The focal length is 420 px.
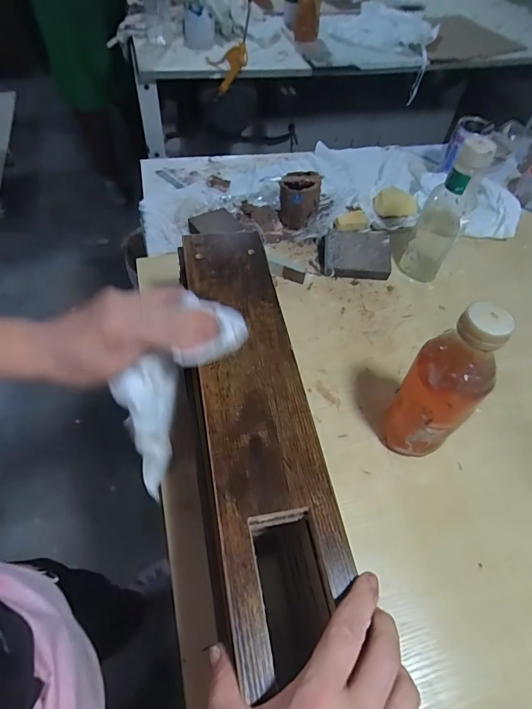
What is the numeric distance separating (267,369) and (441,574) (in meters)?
0.273

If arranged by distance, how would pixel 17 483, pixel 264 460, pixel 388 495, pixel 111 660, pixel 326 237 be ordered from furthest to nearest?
pixel 17 483 > pixel 111 660 > pixel 326 237 > pixel 388 495 > pixel 264 460

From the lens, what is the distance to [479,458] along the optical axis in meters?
0.494

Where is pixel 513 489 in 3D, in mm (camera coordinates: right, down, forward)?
(280, 153, 474)

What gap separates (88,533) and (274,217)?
3.350ft

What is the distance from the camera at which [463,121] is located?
2.482 ft

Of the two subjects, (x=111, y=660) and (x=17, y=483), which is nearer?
(x=111, y=660)

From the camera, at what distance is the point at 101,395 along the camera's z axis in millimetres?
1385

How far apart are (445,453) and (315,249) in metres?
0.365

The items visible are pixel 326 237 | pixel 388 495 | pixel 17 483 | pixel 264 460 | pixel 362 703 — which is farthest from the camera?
pixel 17 483

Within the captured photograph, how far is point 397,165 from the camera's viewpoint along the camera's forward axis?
2.805ft

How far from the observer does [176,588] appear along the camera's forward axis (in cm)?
40.2

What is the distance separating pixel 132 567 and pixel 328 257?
38.56 inches

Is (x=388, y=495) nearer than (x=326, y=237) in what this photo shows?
Yes

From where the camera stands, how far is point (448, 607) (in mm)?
401

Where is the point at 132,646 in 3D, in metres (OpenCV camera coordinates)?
(-0.308, 0.677, 0.970)

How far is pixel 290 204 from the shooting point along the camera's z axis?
671mm

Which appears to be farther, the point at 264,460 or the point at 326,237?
the point at 326,237

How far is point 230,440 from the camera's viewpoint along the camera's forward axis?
1.064 feet

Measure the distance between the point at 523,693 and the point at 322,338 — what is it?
0.408 metres

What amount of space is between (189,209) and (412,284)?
1.253ft

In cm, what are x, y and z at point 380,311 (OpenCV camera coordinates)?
(16.6, -6.3, 60.9)

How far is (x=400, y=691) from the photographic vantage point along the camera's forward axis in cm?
23.1
